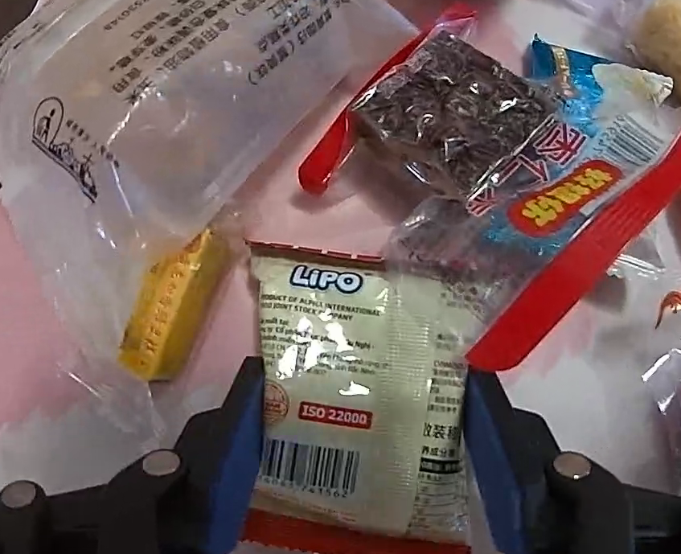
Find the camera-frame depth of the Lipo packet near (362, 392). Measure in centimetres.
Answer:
about 11.3 cm
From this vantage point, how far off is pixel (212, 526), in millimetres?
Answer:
about 70 mm
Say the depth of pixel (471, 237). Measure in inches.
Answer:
about 4.1 in
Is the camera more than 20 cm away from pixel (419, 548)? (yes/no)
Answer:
no
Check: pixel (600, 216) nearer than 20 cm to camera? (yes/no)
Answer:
yes
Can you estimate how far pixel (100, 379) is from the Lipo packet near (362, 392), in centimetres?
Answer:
about 7.6 cm
